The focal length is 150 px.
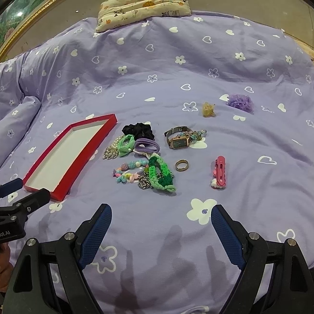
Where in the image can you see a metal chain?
(145, 183)

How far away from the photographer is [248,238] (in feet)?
0.21

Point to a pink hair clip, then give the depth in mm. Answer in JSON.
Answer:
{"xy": [219, 172], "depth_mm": 213}

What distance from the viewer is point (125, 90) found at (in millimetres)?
544

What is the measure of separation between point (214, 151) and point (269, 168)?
10.7cm

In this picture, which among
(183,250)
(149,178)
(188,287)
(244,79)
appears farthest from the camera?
(244,79)

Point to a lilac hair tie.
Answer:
(147,145)

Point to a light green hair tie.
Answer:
(125, 145)

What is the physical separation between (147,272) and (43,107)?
37.60 inches

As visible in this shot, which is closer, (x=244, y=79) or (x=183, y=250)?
(x=183, y=250)

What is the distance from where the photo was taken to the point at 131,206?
0.662ft

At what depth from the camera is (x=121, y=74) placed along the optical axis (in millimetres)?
560

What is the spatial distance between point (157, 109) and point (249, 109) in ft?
0.87

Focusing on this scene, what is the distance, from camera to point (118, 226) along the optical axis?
0.18 m

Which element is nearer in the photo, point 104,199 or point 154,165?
point 104,199

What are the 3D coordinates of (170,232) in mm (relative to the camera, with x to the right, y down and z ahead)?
(16, 88, 159)

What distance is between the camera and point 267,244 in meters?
0.06

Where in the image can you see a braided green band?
[161,175]

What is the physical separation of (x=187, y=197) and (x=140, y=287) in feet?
0.44

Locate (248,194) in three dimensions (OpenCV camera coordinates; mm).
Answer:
(129, 52, 176)

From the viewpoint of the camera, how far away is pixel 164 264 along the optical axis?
0.13 m

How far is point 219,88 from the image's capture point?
0.45 m

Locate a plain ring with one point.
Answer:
(182, 165)
